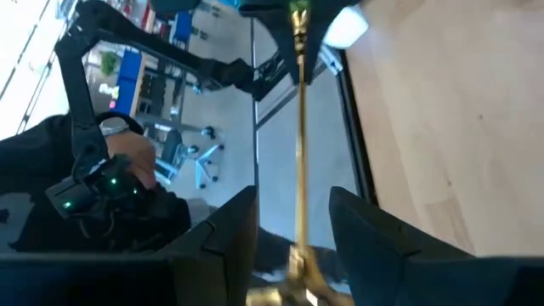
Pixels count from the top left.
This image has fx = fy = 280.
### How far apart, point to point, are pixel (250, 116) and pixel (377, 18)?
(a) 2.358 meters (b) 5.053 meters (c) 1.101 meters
a

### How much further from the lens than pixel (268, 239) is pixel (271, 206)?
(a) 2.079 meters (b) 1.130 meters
b

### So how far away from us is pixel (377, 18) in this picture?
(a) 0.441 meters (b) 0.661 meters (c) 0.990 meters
a

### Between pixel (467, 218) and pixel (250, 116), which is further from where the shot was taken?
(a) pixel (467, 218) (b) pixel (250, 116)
b

